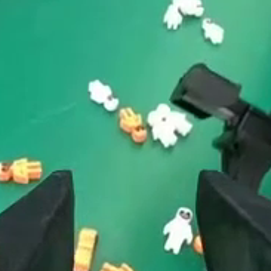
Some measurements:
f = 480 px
Q: In terms of distance from the camera, by what margin does the surface at column 175, row 220 exceed the surface at column 243, row 130? No need to be exact. Write numbers in words.
A: seventy-seven millimetres
Q: What distance separates the surface at column 138, row 171 from the camera? No need to be exact. Write numbers in words.
A: four hundred two millimetres
Q: depth of the loose figurines at column 178, row 231
No need to be exact. Write numbers in words.
A: three hundred sixty-five millimetres
